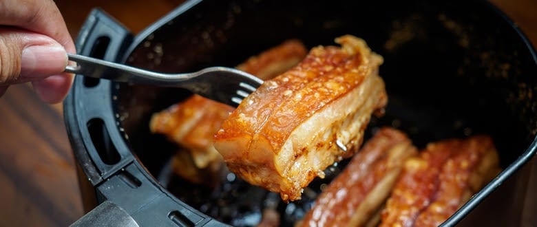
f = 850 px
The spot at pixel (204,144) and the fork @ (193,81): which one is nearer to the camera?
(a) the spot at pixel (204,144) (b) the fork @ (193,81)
(b) the fork @ (193,81)
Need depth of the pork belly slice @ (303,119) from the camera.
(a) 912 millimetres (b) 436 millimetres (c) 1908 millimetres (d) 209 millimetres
(b) 436 millimetres
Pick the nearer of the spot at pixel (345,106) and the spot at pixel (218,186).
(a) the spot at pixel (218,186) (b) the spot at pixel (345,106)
(b) the spot at pixel (345,106)
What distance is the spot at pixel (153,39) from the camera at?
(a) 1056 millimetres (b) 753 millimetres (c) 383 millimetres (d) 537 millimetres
(d) 537 millimetres
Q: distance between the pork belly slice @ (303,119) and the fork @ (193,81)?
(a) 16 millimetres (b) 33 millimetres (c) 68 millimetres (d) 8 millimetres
(c) 68 millimetres
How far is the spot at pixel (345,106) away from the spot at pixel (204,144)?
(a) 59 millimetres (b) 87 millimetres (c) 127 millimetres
(c) 127 millimetres
